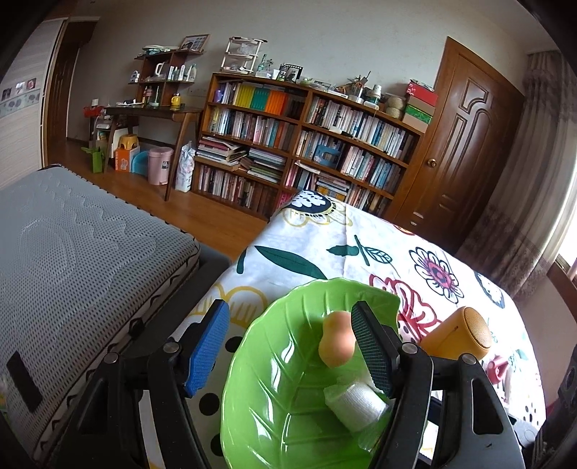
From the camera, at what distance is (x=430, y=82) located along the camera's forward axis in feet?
3.453

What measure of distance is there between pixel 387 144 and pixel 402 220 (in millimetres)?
660

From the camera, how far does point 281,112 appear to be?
140.6 centimetres

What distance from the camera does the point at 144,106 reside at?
4.801ft

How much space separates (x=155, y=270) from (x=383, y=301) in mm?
630

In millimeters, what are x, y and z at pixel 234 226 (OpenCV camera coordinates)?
(-407, -137, 1614)

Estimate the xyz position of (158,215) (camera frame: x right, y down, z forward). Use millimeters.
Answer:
(-983, -220, 1450)

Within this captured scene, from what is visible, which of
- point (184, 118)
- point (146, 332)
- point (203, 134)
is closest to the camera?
point (146, 332)

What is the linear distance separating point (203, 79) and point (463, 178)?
2.425 metres

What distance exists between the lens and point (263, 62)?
130.4cm

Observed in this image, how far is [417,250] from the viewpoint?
1.439 ft

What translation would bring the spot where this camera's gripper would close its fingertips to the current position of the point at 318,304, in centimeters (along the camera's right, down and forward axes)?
(3.1, 2.9, 9.7)

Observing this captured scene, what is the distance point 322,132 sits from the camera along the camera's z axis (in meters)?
1.403

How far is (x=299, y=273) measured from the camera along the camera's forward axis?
0.283 metres

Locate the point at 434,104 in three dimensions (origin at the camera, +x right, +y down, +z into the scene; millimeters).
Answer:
(986, -948, 1038)

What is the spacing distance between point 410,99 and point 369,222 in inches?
50.21

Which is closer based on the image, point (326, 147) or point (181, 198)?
point (326, 147)

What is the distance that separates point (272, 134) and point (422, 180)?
1.219m

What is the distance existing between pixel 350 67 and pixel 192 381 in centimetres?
181.4

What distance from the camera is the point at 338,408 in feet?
0.443

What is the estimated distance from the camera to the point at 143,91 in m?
1.532

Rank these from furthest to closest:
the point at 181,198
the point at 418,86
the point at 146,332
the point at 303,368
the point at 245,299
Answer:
the point at 181,198 > the point at 418,86 > the point at 146,332 > the point at 245,299 > the point at 303,368

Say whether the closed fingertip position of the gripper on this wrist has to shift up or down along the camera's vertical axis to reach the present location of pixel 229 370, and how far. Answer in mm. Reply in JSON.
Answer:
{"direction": "down", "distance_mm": 48}

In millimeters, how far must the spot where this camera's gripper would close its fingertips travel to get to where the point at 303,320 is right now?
94

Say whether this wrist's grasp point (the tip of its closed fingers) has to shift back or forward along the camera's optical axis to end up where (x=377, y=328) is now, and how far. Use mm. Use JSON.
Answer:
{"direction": "back", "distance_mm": 41}

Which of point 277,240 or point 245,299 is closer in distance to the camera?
point 245,299

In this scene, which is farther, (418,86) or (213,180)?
(213,180)
